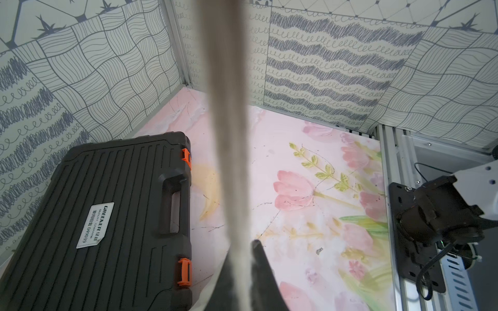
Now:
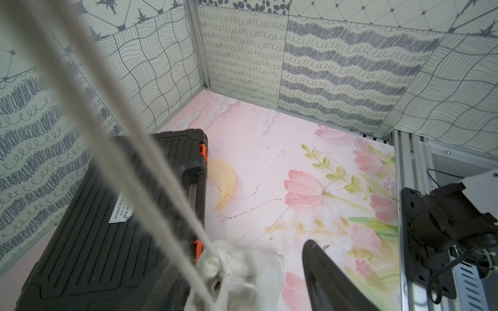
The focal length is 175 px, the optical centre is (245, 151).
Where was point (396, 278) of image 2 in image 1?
[388, 277]
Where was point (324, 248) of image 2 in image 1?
[318, 252]
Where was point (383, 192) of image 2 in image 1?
[372, 188]
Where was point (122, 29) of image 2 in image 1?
[81, 20]
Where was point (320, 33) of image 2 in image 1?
[304, 26]
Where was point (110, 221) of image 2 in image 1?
[78, 245]
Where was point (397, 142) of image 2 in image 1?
[382, 137]
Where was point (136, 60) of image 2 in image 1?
[103, 56]
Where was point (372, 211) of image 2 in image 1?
[362, 209]
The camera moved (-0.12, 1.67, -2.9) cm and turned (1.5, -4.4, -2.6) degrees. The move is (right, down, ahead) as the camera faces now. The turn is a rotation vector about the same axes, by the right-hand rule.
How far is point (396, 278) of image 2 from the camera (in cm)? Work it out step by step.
Match in image 1: (388, 277)
Lens distortion: small, but non-square pixels can throw off triangulation
Depth ≈ 33.2 cm
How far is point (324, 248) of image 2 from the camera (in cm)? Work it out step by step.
Match in image 1: (318, 252)
Lens distortion: small, but non-square pixels can throw off triangulation
Depth ≈ 36.6 cm
